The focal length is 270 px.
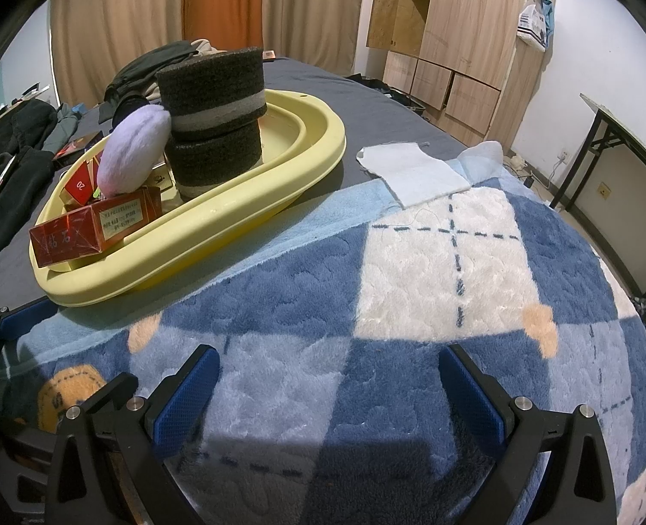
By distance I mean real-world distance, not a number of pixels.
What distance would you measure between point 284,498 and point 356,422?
0.156ft

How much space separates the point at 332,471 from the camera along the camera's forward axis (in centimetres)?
8.8

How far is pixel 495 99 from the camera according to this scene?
109.9cm

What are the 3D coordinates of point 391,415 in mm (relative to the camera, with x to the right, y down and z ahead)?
(31, 69, 105)

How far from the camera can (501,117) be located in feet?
3.90

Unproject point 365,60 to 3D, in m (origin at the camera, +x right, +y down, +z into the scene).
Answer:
(0.308, -1.513, 1.577)

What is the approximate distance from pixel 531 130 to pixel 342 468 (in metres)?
2.06

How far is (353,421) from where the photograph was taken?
10.4 cm

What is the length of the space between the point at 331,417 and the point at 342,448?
0.050 feet

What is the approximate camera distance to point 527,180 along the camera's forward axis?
1.18 metres

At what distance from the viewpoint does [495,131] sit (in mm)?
1259

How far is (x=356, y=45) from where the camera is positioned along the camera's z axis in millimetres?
1432

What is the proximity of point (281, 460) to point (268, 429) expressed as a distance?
0.051 ft

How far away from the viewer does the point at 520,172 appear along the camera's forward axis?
127.3 centimetres

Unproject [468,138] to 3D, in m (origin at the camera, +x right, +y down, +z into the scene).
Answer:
(0.906, -0.786, 1.379)

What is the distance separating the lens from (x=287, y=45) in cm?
113.2

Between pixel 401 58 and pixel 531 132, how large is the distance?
1.06 meters

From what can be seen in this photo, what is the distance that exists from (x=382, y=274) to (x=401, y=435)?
0.09 metres
